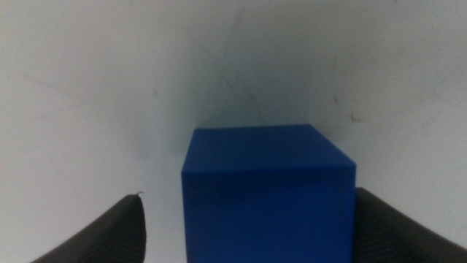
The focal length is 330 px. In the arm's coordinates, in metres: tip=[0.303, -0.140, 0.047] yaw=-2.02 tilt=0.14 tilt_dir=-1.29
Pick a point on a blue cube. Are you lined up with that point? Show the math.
Blue cube: at (266, 193)
Going straight down, the gripper lands at: (244, 217)
Offset right in the picture ≈ 0.005 m
Offset up in the picture ≈ 0.018 m
Picture right, in the arm's axes = (cos(yaw), sin(yaw)) = (cos(-2.02), sin(-2.02)) = (-0.434, -0.901)
Picture up, in the arm's axes = (-sin(yaw), cos(yaw)) = (0.901, -0.434)
Move = offset right · picture right + offset up · picture up = 0.005 · (-0.434, -0.901) + 0.018 · (0.901, -0.434) = (0.014, -0.012) m
Target = tip + move = (0.303, -0.140) + (0.014, -0.012) = (0.317, -0.152) m
Distance to move = √(0.014² + (-0.012)²) = 0.018 m
Lined up (within 0.02 m)? 0.018 < 0.02, so yes
